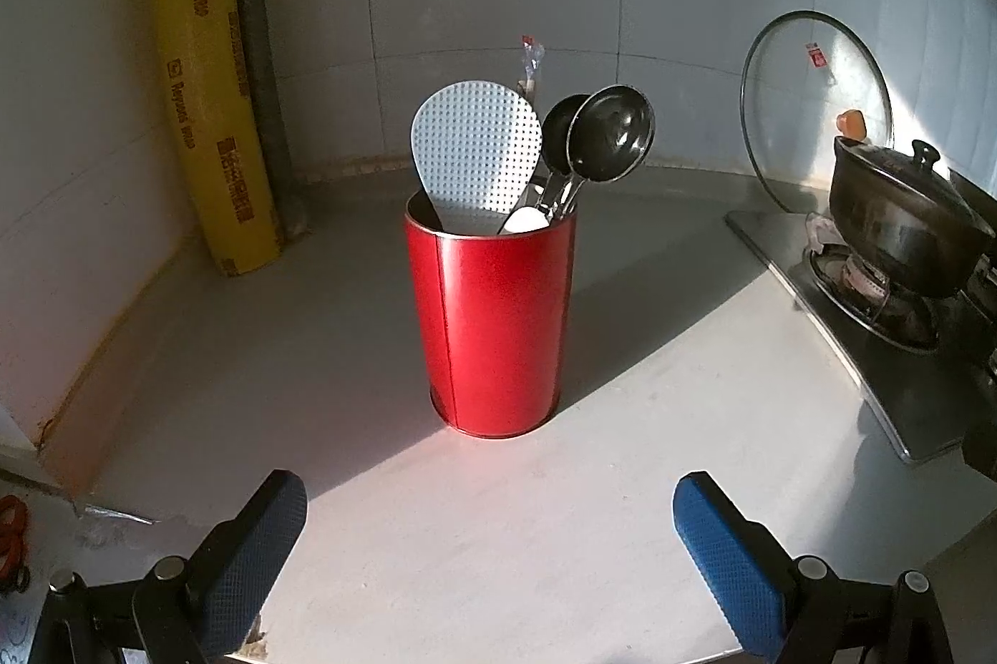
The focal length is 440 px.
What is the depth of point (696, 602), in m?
0.183
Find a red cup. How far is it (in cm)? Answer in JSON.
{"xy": [474, 392], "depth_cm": 24.8}
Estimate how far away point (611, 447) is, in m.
0.263
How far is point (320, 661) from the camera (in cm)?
16.5
